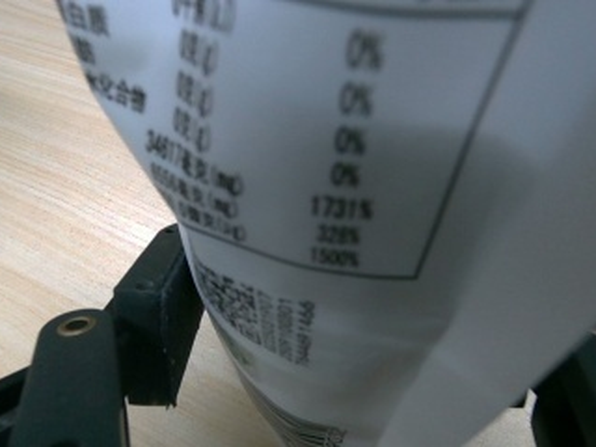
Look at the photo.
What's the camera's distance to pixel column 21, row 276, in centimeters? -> 13.6
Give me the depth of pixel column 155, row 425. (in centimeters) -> 10.9
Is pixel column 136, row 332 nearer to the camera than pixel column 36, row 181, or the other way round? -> pixel column 136, row 332
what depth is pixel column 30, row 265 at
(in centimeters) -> 13.9
